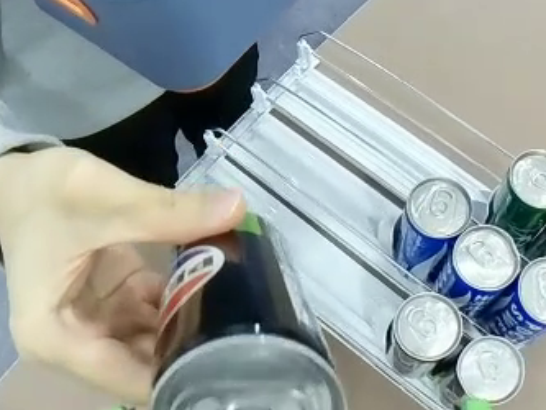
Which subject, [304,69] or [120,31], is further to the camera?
[304,69]

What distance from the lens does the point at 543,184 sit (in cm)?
43.4

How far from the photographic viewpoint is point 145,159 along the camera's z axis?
2.540 ft

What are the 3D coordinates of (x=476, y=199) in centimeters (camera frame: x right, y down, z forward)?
(20.3, -0.7, 56.7)

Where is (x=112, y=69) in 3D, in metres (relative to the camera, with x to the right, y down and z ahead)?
(-0.168, -0.142, 0.592)

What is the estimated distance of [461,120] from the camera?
615 millimetres

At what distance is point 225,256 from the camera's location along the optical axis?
0.652 feet

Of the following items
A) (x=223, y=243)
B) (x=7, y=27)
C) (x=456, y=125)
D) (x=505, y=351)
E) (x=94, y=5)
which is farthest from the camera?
(x=456, y=125)

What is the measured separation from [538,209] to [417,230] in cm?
9.9

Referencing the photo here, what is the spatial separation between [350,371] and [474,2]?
466 mm

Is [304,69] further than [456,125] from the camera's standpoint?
Yes

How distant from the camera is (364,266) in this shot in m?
0.563

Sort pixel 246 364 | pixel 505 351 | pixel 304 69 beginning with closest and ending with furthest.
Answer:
pixel 246 364 → pixel 505 351 → pixel 304 69

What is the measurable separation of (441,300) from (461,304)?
4.0cm

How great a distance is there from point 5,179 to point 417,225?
29.7 centimetres

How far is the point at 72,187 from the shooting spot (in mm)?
231

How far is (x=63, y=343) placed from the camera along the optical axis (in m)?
0.226

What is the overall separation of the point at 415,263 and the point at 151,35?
302 mm

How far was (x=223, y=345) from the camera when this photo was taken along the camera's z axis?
15.3cm

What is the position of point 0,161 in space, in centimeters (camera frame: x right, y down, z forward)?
(-12.9, -2.1, 26.0)

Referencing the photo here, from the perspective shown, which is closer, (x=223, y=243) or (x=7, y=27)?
(x=223, y=243)

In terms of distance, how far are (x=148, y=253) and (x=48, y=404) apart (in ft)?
0.619

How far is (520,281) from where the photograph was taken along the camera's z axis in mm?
403
